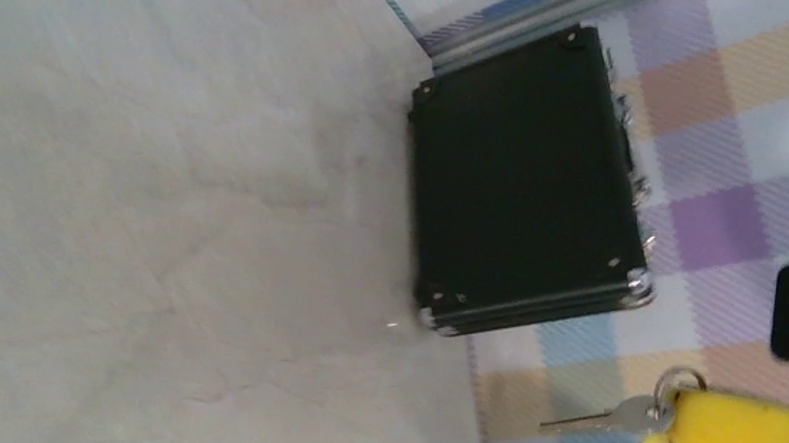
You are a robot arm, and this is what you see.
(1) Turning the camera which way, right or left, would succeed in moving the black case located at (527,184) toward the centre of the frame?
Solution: Right.
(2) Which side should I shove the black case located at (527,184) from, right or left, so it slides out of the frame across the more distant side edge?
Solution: Right.
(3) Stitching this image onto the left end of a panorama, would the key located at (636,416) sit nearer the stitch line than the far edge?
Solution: Yes.
